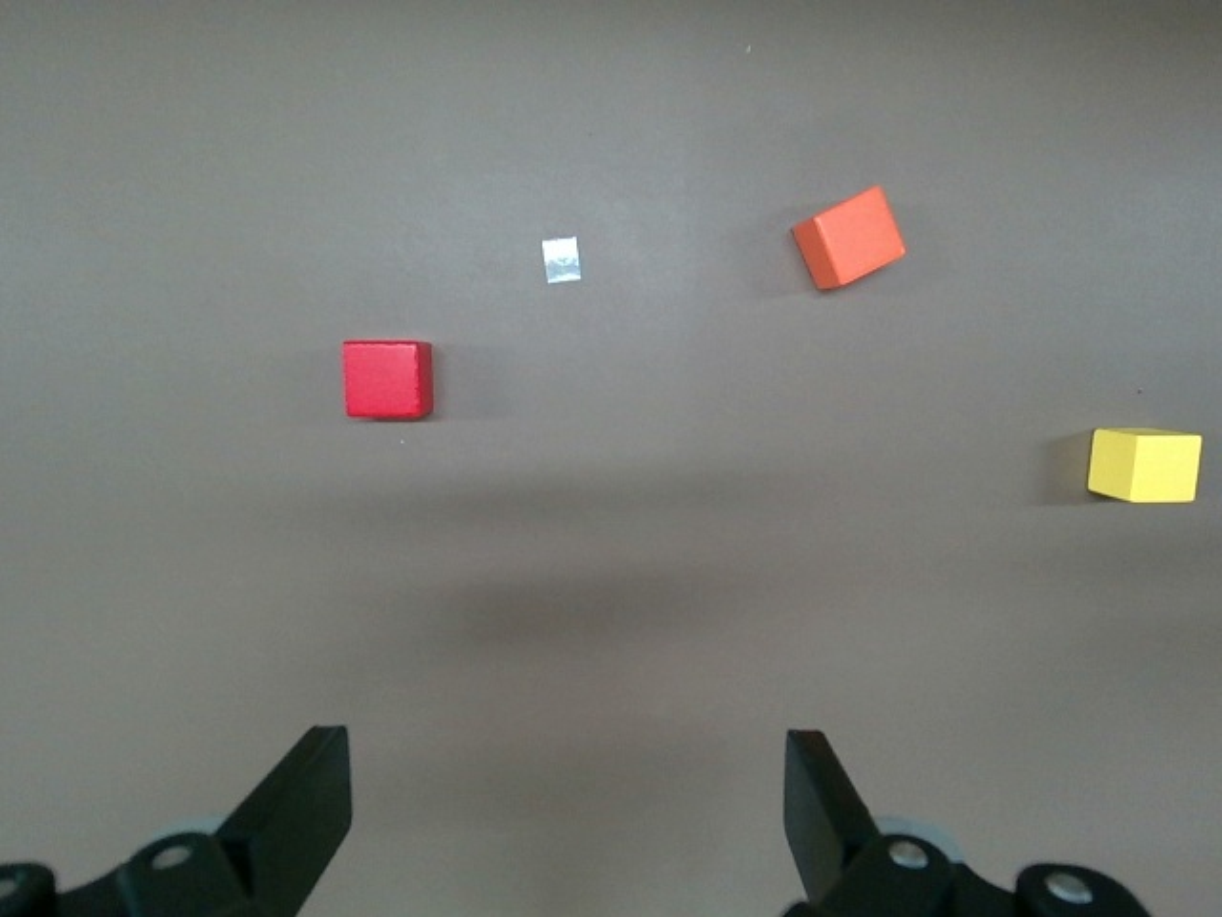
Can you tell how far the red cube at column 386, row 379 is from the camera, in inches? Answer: 19 in.
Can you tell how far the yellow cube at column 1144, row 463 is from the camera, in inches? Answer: 21 in.
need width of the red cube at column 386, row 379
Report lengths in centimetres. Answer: 6 cm.
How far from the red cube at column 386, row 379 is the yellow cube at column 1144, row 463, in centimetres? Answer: 54 cm.
